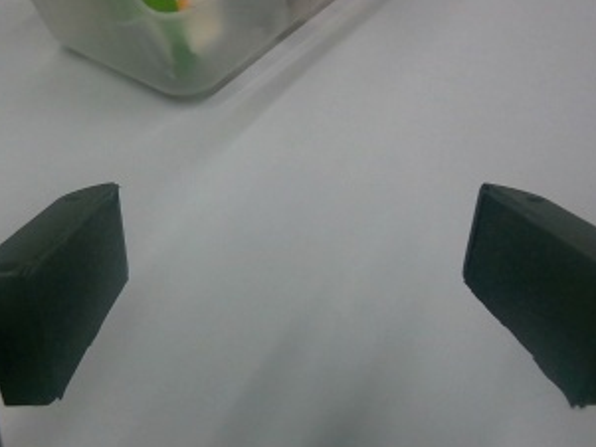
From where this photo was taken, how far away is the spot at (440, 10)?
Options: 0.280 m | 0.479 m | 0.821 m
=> 0.280 m
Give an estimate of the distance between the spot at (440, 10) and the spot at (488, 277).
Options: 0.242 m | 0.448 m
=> 0.242 m
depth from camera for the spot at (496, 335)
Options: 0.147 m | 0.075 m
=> 0.147 m
